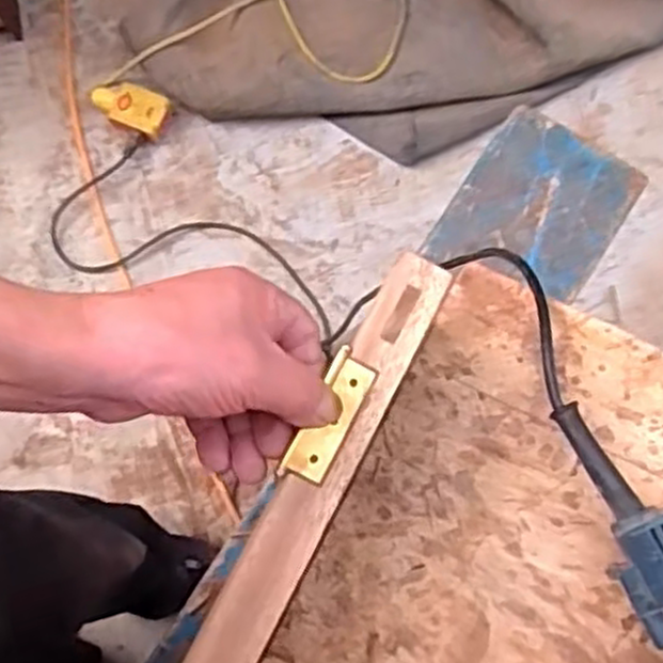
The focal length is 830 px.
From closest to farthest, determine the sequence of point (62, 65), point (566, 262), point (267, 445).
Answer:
point (267, 445) < point (566, 262) < point (62, 65)

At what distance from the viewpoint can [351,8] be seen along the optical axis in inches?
52.42

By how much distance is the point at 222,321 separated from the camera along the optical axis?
0.354 metres

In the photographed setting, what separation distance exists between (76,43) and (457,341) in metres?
1.100

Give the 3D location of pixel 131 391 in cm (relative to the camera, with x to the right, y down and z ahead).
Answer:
(-8.1, 2.4, 34.1)

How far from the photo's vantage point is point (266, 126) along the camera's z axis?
133.2 cm

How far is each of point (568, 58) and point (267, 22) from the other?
1.543 ft

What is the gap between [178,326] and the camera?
345 mm

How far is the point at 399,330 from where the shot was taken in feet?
1.329

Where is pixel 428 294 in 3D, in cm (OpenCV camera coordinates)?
(4.8, -1.8, 41.0)

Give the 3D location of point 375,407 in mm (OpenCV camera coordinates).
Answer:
(21, 36, 399)

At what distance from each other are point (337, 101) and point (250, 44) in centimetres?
16.0

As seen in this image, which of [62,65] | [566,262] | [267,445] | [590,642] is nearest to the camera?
[267,445]

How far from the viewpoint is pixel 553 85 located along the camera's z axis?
1305mm

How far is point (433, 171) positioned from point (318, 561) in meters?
0.916

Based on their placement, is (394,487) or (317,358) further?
(394,487)

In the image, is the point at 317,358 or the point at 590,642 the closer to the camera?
the point at 317,358

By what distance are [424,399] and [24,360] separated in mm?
249

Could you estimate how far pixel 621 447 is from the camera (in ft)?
1.601

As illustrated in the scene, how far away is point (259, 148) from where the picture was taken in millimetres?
1330

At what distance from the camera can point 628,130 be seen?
1.306 meters

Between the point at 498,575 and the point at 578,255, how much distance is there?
376mm
